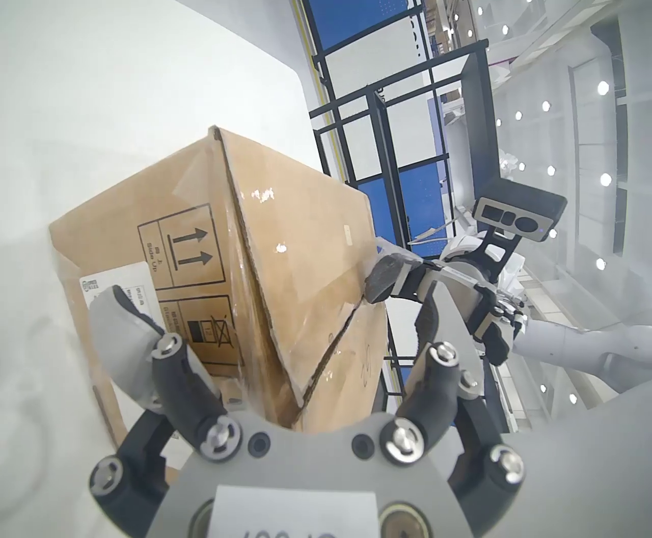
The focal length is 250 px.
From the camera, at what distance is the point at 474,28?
375.2 centimetres

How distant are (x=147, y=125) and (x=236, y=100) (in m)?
0.178

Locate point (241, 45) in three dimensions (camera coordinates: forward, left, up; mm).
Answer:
(378, 115, 373)

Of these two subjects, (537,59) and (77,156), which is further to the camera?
(537,59)

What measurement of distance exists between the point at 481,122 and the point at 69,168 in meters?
1.018

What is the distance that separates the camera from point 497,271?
275 mm

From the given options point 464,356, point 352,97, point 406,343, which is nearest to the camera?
point 464,356

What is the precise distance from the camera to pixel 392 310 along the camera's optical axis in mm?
3072

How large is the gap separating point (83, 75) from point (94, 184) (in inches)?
3.61

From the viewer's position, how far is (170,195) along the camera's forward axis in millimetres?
98

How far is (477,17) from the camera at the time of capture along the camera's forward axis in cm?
378.1

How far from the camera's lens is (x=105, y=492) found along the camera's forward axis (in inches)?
2.21

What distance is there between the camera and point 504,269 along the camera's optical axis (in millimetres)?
297

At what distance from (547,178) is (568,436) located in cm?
576.6

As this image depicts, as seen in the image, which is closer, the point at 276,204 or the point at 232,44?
the point at 276,204

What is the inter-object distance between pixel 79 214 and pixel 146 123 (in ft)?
0.470

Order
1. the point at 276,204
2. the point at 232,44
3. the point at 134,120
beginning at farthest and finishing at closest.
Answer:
the point at 232,44 > the point at 134,120 > the point at 276,204

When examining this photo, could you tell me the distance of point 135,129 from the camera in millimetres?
214

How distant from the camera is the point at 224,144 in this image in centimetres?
8.6

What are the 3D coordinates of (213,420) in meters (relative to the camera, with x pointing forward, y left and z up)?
(0.063, 0.026, -0.039)

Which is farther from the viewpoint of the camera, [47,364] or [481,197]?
[481,197]

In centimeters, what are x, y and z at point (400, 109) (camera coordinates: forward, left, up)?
(248.6, -93.4, 172.0)

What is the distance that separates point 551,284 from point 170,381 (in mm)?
6351
